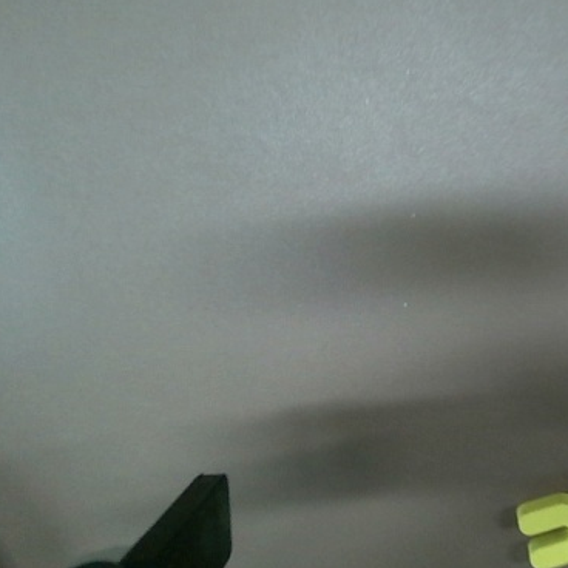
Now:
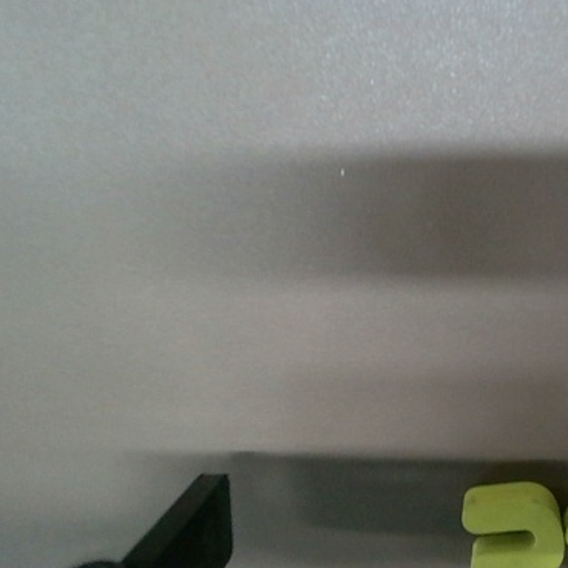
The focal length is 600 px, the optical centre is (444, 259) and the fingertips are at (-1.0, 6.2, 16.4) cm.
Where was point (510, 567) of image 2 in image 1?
[557, 555]
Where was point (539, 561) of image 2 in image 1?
out of view
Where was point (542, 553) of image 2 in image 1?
out of view
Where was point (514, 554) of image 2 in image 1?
[559, 545]
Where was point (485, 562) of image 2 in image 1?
[539, 554]
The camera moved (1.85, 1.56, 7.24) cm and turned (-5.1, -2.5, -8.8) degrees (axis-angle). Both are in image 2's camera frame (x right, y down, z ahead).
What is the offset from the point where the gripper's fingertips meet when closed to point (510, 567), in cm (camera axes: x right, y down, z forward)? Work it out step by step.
Match in image 1: (557, 555)
Lens distortion: small
Corrected for the turn = (557, 555) rotated by (5.1, 2.5, 8.8) degrees = (538, 508)
Shift in y = 508 - 567 = -59 px
Pixels from centre = 508 - 259 = 249 px
Depth = (focal length · move down - pixels from centre · move ahead) / shift = (600 · 1.56 - 249 · 7.24) / (-59) = (936 - 1802.76) / (-59) = -866.76 / (-59) = 14.7 cm
Right of the camera = (x - centre x) · depth / focal length = (510 - 444) · 14.7 / 600 = 1.6 cm
Down from the camera = (y - centre y) · depth / focal length = (567 - 259) · 14.7 / 600 = 7.5 cm
Offset = (right, down, depth) - fingertips = (1.6, 7.5, 14.7) - (-1.0, 6.2, 16.4) = (2.6, 1.3, -1.7) cm
Between the fingers? maybe
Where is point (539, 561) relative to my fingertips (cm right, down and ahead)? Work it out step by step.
Match in image 1: out of view, so can't triangulate
Depth ≈ 14.6 cm
Right of the camera = (x - centre x) · depth / focal length = (539 - 444) · 14.6 / 600 = 2.3 cm
Down from the camera = (y - centre y) · depth / focal length = (561 - 259) · 14.6 / 600 = 7.3 cm
Offset = (right, down, depth) - fingertips = (2.3, 7.3, 14.6) - (-1.0, 6.2, 16.4) = (3.3, 1.1, -1.8) cm
Between the fingers? maybe
